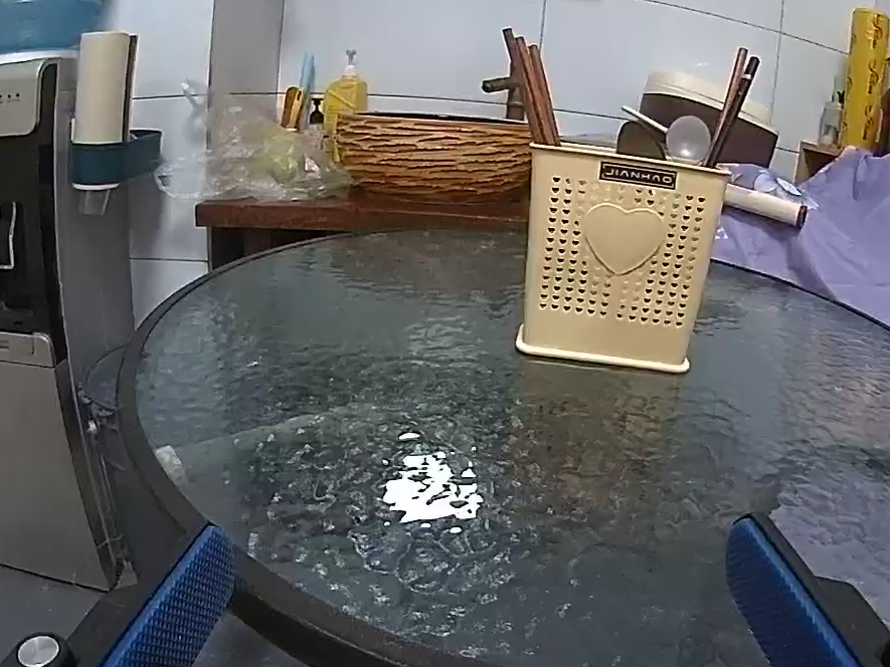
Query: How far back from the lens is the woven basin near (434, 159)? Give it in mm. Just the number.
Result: 957
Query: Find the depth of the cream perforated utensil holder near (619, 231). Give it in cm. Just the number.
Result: 41.9
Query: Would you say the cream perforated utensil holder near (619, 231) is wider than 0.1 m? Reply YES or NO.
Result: YES
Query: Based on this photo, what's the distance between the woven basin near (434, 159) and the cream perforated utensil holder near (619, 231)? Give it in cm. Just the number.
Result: 60.5
